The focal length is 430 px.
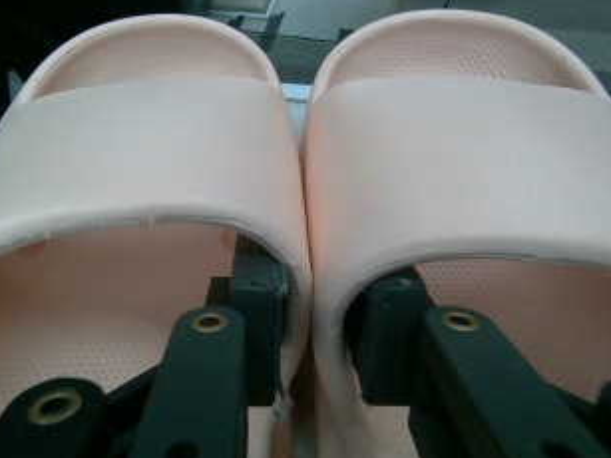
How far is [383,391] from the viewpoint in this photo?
0.260ft

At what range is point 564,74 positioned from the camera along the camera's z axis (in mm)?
167

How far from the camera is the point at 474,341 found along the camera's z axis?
65 millimetres

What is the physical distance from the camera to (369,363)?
0.254 feet

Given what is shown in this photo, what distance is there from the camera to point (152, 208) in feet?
0.250

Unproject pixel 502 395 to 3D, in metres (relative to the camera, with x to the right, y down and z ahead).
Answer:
(0.024, 0.020, 0.054)

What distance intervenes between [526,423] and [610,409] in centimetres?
1.6

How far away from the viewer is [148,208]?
7.6 centimetres

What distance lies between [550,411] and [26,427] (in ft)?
0.201

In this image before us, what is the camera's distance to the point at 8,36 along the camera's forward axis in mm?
1248

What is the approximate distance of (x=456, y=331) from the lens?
0.222ft

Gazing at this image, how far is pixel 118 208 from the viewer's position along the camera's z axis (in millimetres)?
75

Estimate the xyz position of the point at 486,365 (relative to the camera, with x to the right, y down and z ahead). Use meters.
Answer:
(0.024, 0.018, 0.060)

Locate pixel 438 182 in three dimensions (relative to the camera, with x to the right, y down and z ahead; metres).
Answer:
(0.025, -0.009, 0.083)
